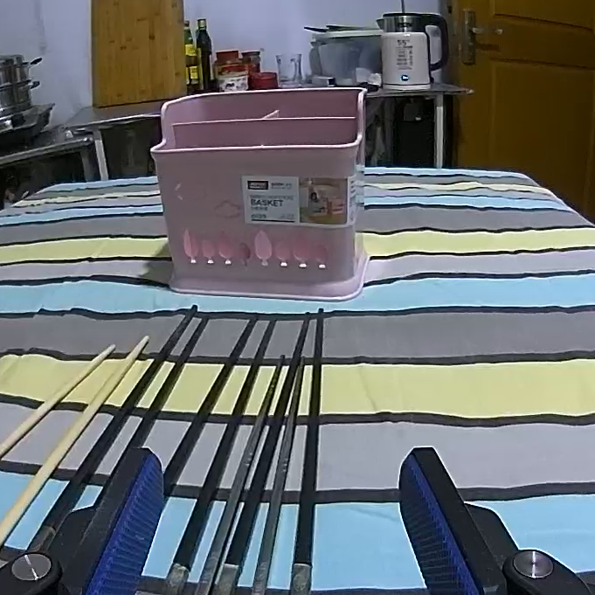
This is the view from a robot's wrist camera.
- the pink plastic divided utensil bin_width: 0.14 m.
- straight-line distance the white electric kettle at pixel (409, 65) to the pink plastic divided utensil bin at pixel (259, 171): 1.30 m.
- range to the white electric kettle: 1.40 m.
